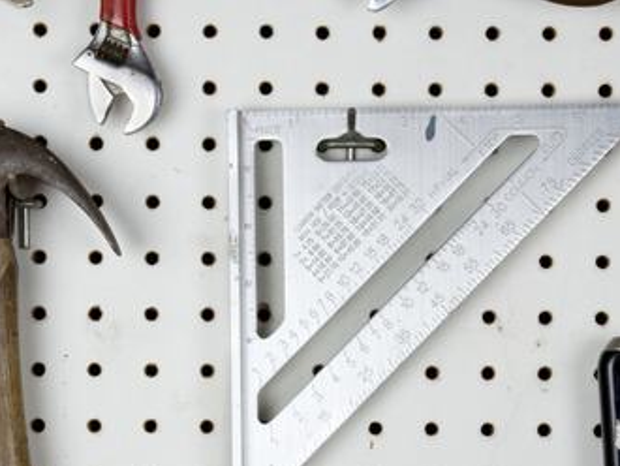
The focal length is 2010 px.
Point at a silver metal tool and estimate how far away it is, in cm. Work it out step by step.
Pixel: (363, 250)
Edges: (232, 442), (600, 104)
Span in pixels = sqrt((600 - 232)^2 + (442 - 104)^2) = 500 px
True span: about 22.7 cm
Depth = focal length * true span / span in pixels = 2010 * 22.7 / 500 = 91.3 cm
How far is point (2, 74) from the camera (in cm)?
92.4
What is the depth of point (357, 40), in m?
0.923
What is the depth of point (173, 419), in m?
0.924
